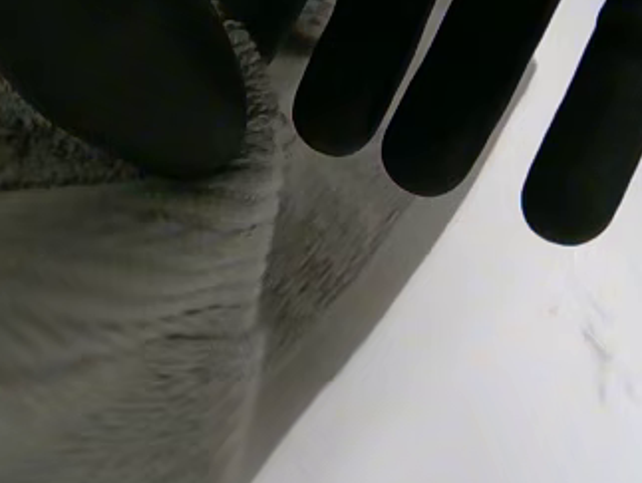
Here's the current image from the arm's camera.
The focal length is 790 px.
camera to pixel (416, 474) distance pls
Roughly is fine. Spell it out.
Twenty-six centimetres.

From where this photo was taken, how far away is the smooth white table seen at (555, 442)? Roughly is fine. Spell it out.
Thirty centimetres.

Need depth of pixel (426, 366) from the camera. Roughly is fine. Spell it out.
Twenty-eight centimetres.

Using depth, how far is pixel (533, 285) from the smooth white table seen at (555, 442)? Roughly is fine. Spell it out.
Six centimetres.

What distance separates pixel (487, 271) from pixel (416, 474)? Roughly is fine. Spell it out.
Nine centimetres.

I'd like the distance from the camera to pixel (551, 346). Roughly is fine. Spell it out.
Thirty-two centimetres.

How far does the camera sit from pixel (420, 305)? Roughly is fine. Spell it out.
Twenty-eight centimetres.

